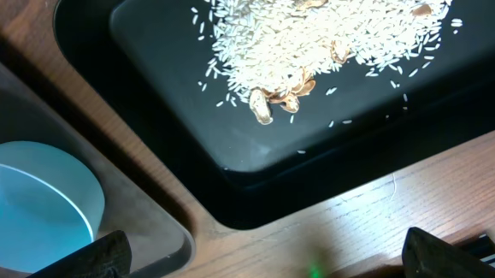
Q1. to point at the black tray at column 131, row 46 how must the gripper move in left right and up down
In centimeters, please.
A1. left 8.7; up 5.9

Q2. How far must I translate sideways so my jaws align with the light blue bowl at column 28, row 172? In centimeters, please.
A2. left 15.8

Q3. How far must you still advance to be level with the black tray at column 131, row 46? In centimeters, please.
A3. 12.4

